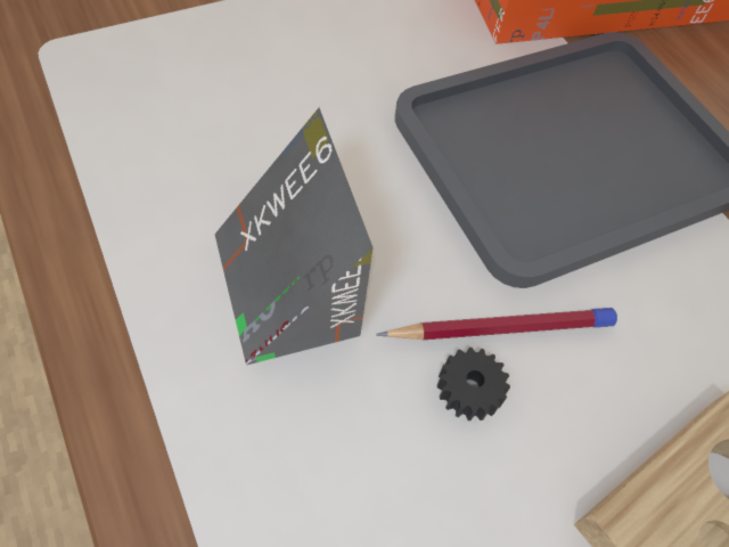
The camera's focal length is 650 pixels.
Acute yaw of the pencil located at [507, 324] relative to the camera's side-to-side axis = 7°
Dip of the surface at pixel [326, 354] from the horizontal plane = 0°
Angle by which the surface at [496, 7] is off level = 90°
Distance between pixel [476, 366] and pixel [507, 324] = 1 inch
